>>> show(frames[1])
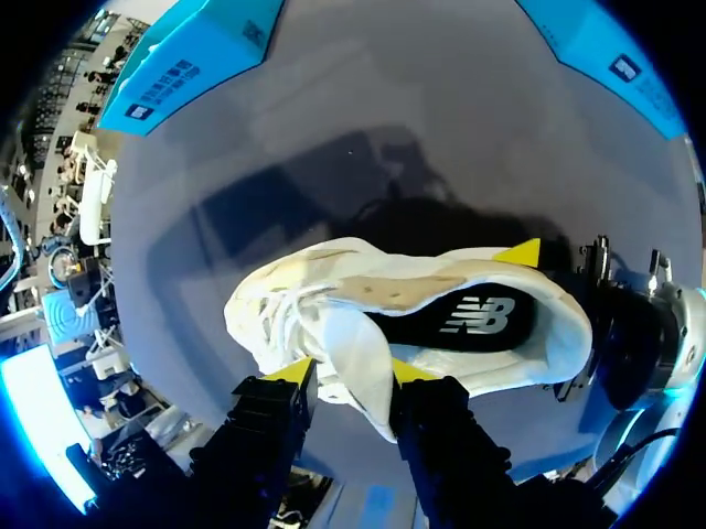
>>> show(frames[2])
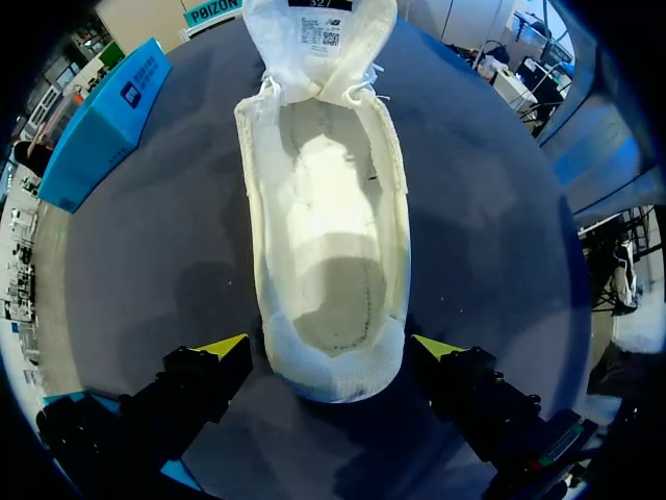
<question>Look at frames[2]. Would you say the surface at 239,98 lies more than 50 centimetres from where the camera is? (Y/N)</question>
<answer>N</answer>
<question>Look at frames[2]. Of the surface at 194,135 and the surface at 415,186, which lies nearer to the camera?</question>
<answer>Going with the surface at 415,186.</answer>
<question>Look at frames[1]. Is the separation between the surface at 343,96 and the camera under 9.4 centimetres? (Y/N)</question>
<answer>N</answer>
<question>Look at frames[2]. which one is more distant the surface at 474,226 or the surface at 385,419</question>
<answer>I think the surface at 474,226.</answer>
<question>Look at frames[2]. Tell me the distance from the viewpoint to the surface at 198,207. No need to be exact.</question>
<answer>Its depth is about 20 centimetres.</answer>
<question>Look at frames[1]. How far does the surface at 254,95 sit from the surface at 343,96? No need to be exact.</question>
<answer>About 13 centimetres, straight-line.</answer>
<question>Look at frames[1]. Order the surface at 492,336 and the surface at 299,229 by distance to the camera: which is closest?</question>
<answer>Pretty sure it's the surface at 492,336.</answer>
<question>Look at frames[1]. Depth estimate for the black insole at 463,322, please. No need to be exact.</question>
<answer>Depth: 16 centimetres.</answer>
